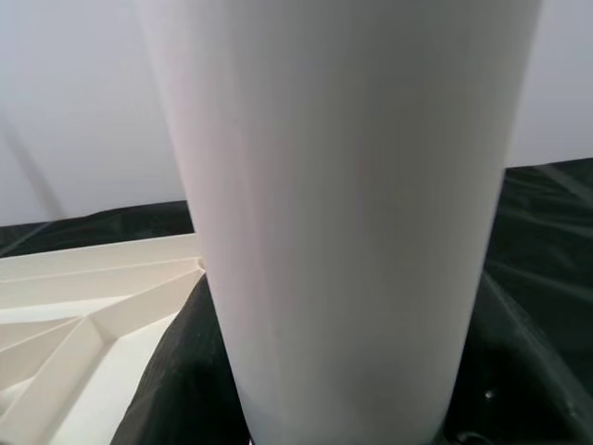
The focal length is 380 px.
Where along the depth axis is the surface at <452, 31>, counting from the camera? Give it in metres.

0.040

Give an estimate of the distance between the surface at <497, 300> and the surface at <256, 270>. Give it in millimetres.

43

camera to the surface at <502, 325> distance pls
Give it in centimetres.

6.1

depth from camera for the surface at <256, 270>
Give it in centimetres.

5.3

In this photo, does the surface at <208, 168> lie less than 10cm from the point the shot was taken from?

Yes.

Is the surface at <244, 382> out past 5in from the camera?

No.

